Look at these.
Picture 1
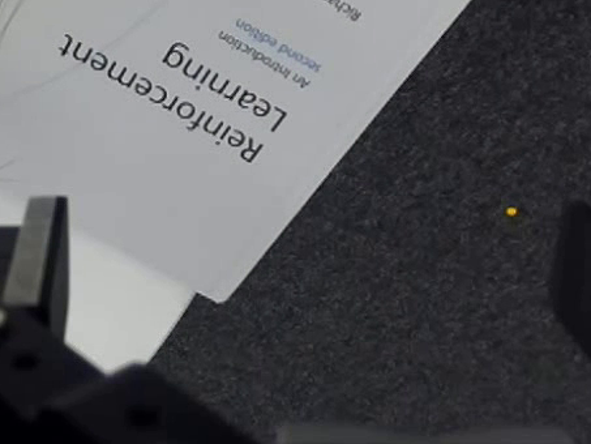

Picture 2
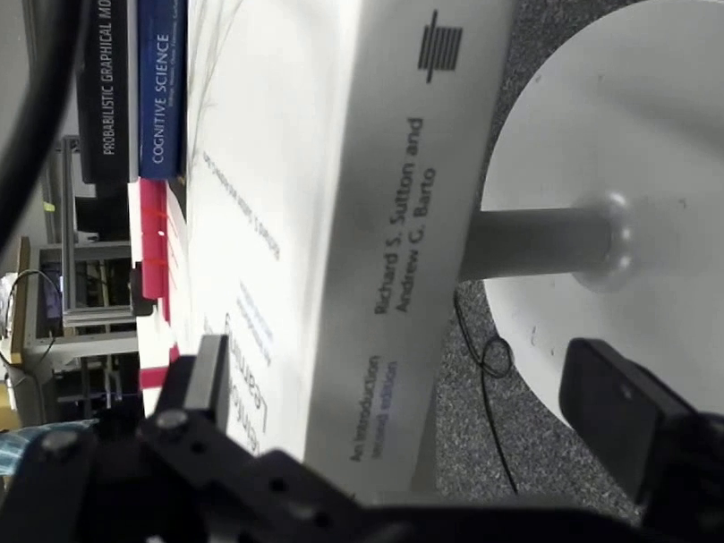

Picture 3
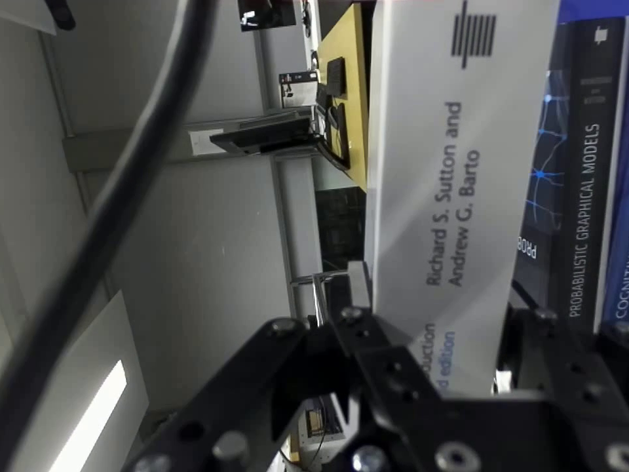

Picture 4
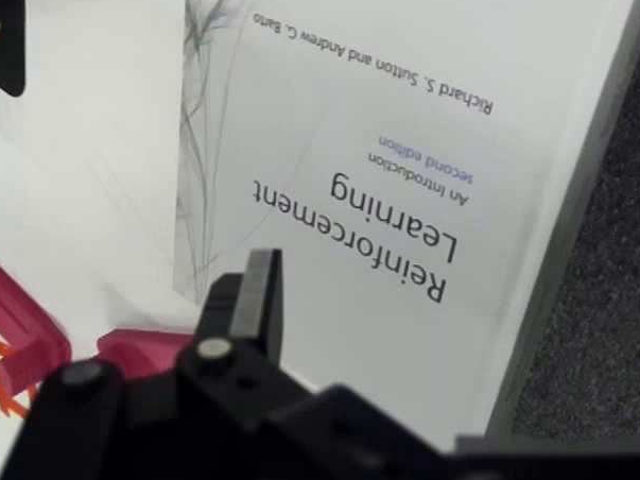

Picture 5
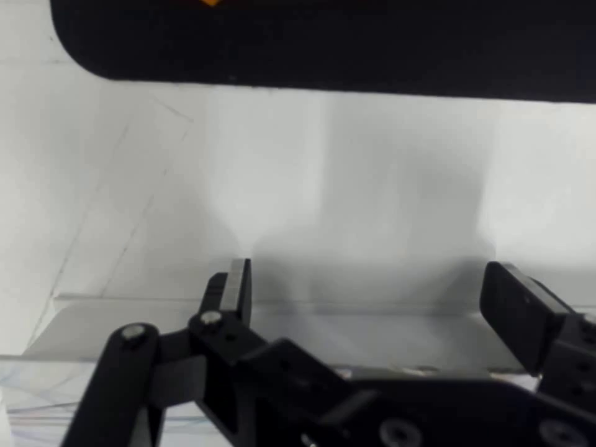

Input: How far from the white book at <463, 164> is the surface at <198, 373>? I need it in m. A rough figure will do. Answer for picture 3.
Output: 5.0 m
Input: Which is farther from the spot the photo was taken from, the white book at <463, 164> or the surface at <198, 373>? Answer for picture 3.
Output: The surface at <198, 373>
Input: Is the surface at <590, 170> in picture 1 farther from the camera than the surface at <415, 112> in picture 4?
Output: Yes
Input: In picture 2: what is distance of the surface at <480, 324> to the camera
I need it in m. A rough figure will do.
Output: 1.4 m
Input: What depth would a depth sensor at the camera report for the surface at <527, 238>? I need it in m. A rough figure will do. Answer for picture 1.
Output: 1.4 m
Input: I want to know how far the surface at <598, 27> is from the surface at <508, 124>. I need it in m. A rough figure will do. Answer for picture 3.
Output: 0.2 m
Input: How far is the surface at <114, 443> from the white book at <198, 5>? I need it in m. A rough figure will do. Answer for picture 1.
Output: 0.3 m
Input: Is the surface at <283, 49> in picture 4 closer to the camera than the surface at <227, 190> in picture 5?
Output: No
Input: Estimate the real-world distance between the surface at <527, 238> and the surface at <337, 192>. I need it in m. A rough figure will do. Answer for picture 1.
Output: 0.3 m
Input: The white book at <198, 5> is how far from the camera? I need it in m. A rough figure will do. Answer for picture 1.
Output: 0.4 m
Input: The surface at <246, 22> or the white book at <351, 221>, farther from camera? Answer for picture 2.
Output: The surface at <246, 22>
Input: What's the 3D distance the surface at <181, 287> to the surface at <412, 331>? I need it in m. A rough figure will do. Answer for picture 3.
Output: 4.6 m
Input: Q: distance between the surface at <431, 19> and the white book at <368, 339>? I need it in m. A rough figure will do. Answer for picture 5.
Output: 0.1 m
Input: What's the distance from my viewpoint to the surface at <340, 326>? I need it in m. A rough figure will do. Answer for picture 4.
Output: 0.3 m
